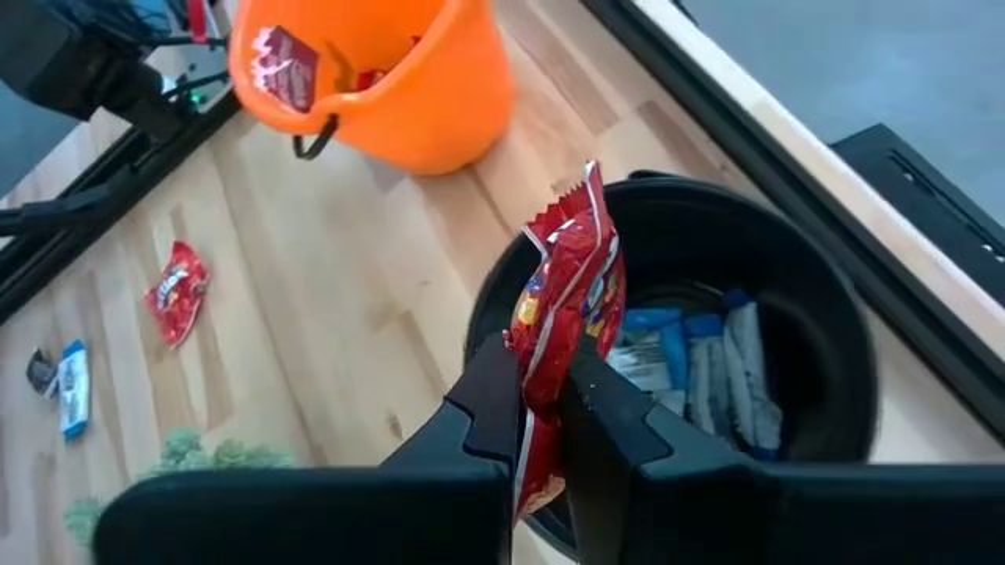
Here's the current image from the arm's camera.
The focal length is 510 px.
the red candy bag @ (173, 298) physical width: 0.042 metres.
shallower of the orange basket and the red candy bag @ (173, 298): The orange basket.
